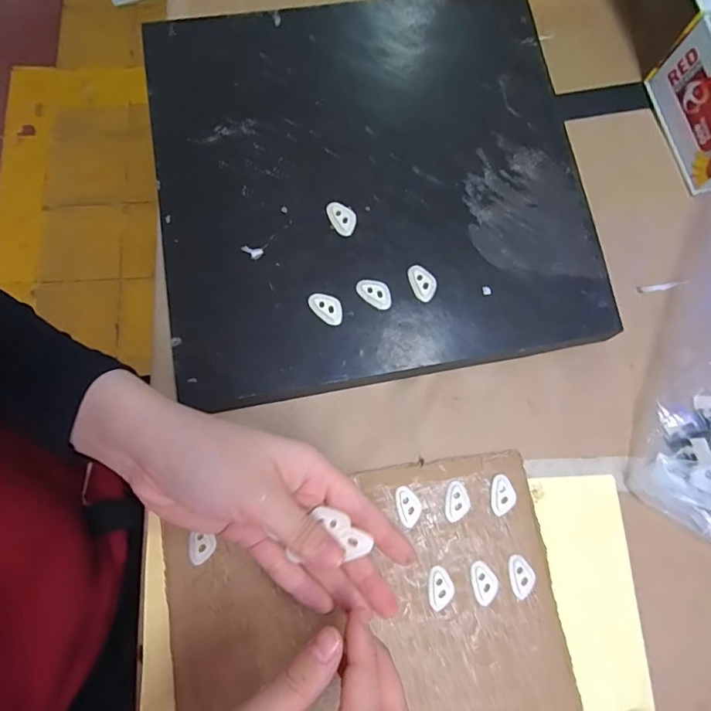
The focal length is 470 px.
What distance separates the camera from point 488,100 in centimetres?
35.9

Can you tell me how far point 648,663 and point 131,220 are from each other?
119.3cm

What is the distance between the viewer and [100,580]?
35.3cm

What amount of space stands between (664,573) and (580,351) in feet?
0.50

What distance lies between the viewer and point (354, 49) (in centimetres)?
36.1

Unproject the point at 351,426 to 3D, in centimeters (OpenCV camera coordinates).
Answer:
(-0.3, 4.9, 32.6)

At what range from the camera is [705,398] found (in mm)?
332

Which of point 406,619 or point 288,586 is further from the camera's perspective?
point 406,619

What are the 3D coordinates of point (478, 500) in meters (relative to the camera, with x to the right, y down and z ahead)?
(0.083, 0.097, 0.317)

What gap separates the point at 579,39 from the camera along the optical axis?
40.8 cm

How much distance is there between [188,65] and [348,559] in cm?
36.4

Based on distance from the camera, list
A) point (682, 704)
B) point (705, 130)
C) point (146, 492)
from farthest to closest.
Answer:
point (705, 130)
point (682, 704)
point (146, 492)

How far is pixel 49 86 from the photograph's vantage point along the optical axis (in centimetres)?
110.9

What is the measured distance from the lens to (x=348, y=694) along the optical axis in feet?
0.64

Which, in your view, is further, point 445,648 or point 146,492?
point 445,648

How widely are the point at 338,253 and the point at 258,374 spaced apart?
0.328ft

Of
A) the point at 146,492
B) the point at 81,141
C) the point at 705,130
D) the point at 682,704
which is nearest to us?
the point at 146,492

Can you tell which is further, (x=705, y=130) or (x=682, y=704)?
(x=705, y=130)

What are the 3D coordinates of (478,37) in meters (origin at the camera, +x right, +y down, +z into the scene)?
(0.097, -0.249, 0.370)

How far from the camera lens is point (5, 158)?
1098mm

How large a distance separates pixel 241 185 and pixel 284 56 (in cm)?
11.0

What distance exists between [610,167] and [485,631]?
0.36 meters

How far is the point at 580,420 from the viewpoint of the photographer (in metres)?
0.34
